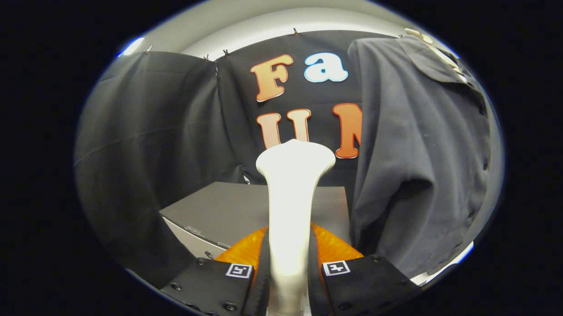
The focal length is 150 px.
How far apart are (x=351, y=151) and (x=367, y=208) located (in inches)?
23.90

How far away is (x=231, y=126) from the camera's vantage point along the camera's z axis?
3.327ft

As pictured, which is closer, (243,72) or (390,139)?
(390,139)

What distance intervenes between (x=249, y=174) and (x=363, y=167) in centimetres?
100.5

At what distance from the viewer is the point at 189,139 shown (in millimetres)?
785

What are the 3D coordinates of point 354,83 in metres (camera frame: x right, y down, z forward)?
(0.391, -0.478, 0.642)

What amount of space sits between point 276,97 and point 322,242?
3.005ft

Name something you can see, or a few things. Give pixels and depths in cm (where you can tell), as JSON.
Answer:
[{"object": "dark grey button-up shirt", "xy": [419, 149]}, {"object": "white garment steamer", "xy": [290, 199], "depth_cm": 11.7}, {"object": "light ceiling", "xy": [265, 18]}, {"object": "grey table", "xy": [224, 208], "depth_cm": 36.2}, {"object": "pale hanger", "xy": [443, 56]}]

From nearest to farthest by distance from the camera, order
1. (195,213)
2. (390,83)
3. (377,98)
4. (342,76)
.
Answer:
(390,83) < (377,98) < (195,213) < (342,76)

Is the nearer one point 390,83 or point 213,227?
point 390,83

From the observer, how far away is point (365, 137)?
17.0cm

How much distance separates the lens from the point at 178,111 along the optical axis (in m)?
0.711

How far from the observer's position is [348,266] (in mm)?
52

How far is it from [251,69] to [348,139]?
840 millimetres

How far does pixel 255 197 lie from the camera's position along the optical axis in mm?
419

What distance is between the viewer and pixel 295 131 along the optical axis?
85.5cm

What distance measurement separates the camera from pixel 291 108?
0.833m

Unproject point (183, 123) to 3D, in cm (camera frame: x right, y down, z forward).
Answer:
(-60.1, -25.1, 75.1)
